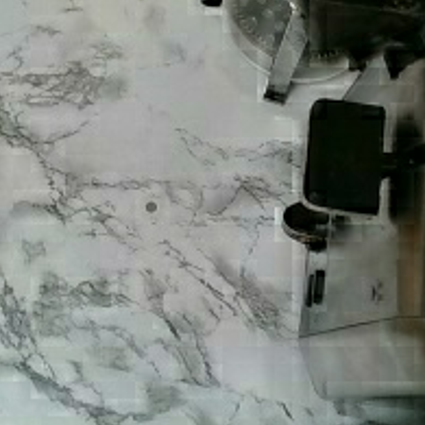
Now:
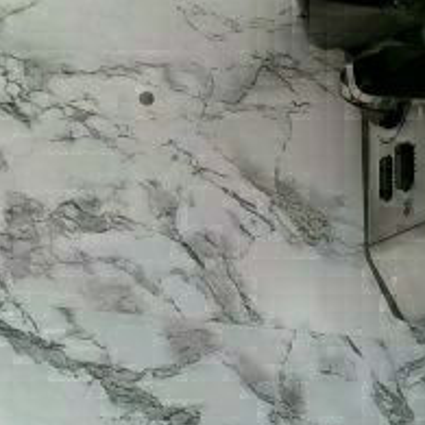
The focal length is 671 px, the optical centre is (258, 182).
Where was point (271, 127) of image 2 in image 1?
[242, 234]
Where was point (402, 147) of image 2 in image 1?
[317, 272]
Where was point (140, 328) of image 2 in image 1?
[127, 381]
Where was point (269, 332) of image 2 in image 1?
[223, 394]
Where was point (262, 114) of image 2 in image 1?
[237, 224]
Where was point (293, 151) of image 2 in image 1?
[257, 254]
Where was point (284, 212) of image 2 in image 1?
[245, 301]
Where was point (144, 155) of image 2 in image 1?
[145, 250]
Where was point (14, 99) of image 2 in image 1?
[55, 202]
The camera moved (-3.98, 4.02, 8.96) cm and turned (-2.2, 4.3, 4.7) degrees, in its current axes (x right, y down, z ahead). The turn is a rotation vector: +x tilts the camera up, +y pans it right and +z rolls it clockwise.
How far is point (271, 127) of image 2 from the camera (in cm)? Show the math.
Match in image 1: (242, 234)
Lens distortion: small
With the camera's turn undone = (242, 234) rotated by (2.2, -4.3, -4.7) degrees = (195, 212)
Disparity in y = 212 - 127 = 85 px
Pixels from centre = 212 - 182 = 30 px
Depth = (focal length × move down - pixels from centre × move ahead) / disparity = (671 × 4.02 - 30 × 8.96) / 85 = (2697.42 - 268.8) / 85 = 2428.62 / 85 = 28.6 cm
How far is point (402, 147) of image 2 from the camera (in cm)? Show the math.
Match in image 1: (317, 272)
Lens distortion: small
With the camera's turn undone = (317, 272) rotated by (2.2, -4.3, -4.7) degrees = (272, 243)
Disparity in x = 272 - 402 = -130 px
Pixels from centre = 272 - 258 = 14 px
Depth = (focal length × move right - pixels from centre × move ahead) / disparity = (671 × (-3.98) - 14 × 8.96) / (-130) = (-2670.58 - 125.44) / (-130) = -2796.02 / (-130) = 21.5 cm
